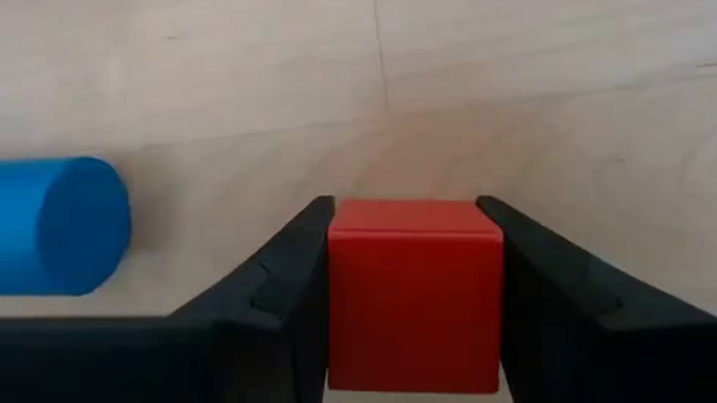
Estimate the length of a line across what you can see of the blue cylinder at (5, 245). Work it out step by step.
Physical size ≈ 2.4 cm
Endpoints: (5, 162), (6, 295)
Size in pixels = √((6 − 5)² + (295 − 162)²) = 133 px
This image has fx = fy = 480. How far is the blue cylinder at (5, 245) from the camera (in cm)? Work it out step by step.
Depth = focal length × physical size / size in pixels = 480 × 2.4 / 133 = 8.7 cm
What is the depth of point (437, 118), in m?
0.10
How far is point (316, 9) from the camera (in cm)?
9.7
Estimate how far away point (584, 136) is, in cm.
9.4
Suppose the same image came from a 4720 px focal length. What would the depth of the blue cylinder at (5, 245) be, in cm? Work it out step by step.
Depth = focal length × physical size / size in pixels = 4720 × 2.4 / 133 = 85.2 cm
